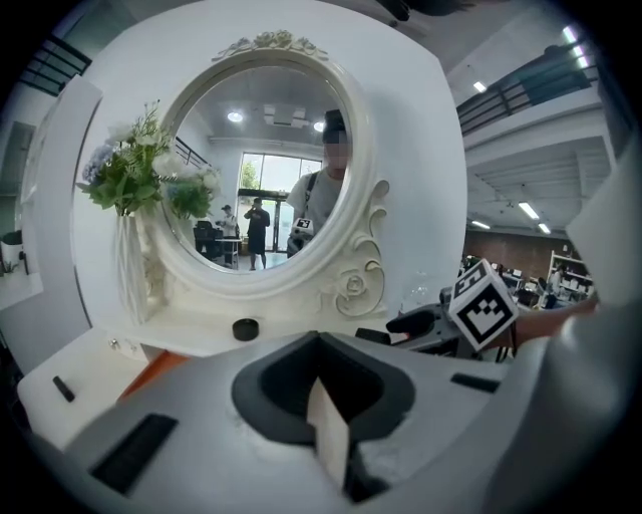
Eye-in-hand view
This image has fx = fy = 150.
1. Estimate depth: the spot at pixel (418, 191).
I'd estimate 33.8 cm.
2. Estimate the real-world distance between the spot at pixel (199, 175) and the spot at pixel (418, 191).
I'd say 56.6 cm.
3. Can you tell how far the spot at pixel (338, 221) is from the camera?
The camera is 28.5 cm from the spot at pixel (338, 221).
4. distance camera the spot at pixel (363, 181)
That's 27.8 cm.
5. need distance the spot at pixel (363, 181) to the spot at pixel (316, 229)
Best guess: 13.9 cm.
